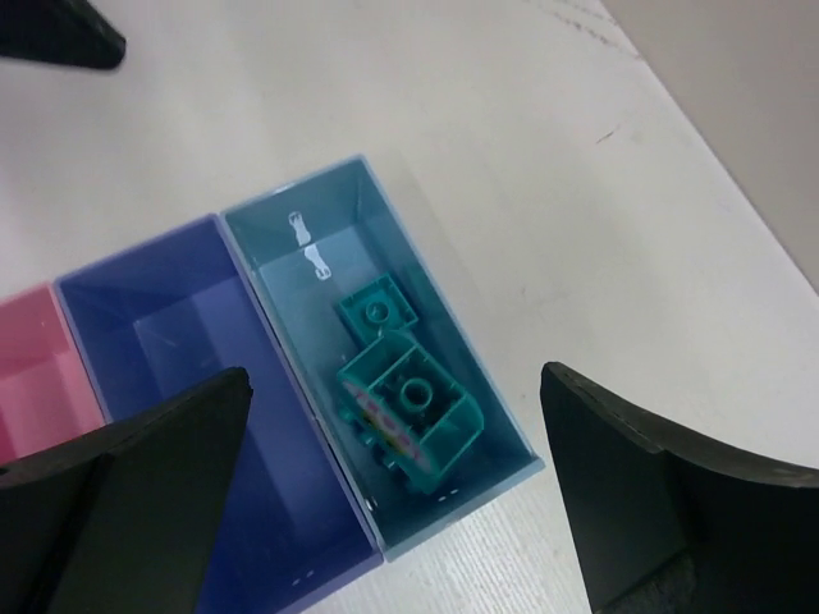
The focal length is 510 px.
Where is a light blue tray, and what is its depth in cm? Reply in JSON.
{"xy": [314, 239], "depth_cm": 29.8}
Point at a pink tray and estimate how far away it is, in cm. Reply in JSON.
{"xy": [49, 406], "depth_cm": 26.2}
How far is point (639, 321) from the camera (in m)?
0.310
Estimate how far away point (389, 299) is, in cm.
28.4
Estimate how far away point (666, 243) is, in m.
0.327
